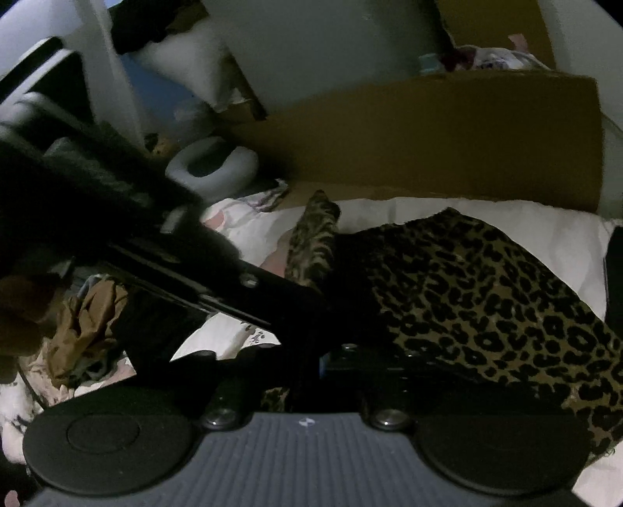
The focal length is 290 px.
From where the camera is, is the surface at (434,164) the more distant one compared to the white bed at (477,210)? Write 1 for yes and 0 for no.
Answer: 1
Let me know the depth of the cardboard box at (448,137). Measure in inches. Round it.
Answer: 15
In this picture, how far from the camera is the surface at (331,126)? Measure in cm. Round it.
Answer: 57
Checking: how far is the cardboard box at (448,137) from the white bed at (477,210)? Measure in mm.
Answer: 125
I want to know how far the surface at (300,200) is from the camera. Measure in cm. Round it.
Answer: 74
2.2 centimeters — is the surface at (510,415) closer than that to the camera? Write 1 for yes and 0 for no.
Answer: 0
